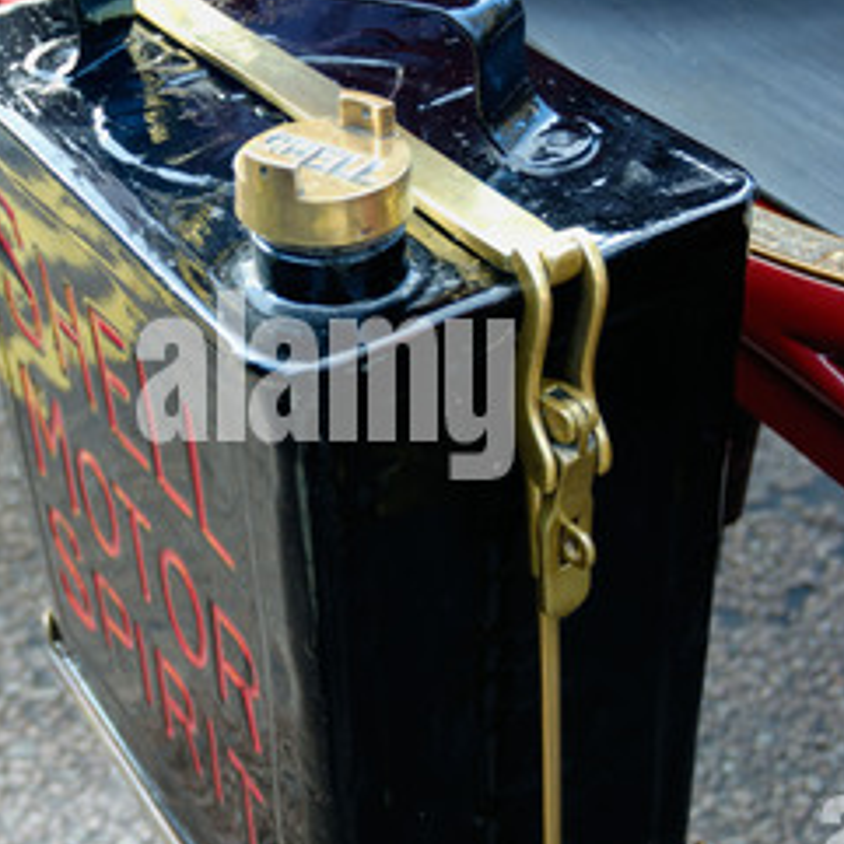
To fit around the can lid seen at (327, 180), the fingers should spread 5.4 cm.
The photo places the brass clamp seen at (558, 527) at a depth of 76.1 cm.
